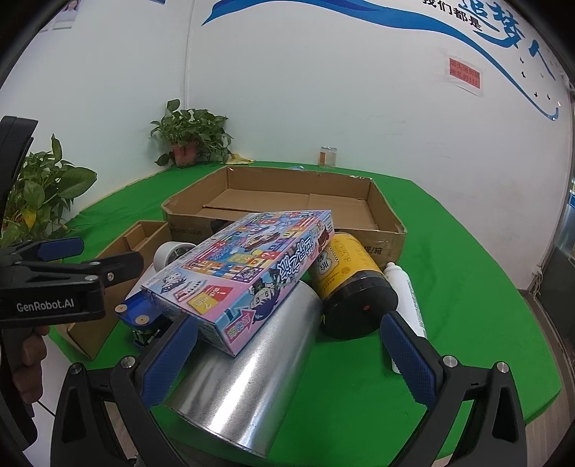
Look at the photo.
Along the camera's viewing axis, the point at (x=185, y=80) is 37 inches out.
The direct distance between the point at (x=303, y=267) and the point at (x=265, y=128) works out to 43 inches.
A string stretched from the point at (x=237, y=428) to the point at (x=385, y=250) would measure 12 inches.
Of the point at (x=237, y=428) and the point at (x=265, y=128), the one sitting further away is the point at (x=265, y=128).
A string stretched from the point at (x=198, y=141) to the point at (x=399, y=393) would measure 49 inches.
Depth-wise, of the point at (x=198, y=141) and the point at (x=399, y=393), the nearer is the point at (x=399, y=393).
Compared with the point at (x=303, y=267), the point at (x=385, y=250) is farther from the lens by 5 inches.
